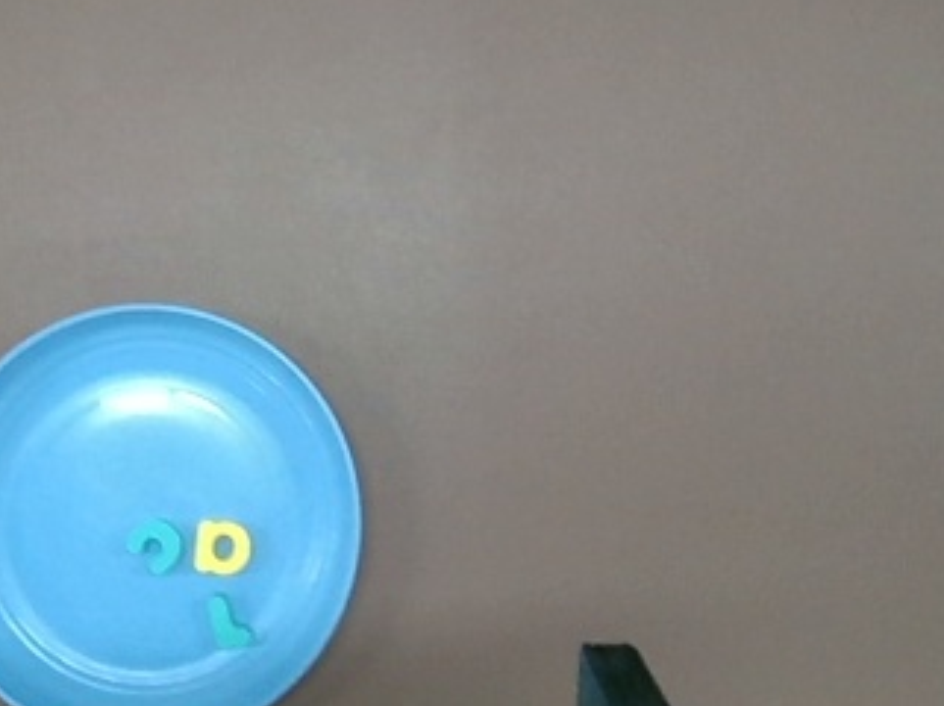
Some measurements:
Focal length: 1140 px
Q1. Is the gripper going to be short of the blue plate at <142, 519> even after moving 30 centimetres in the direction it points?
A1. Yes.

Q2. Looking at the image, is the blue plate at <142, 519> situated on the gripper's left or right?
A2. Left.

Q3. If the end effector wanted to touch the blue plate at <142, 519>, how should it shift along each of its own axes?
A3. Left 7.3 centimetres, down 10.3 centimetres, forward 36.3 centimetres.

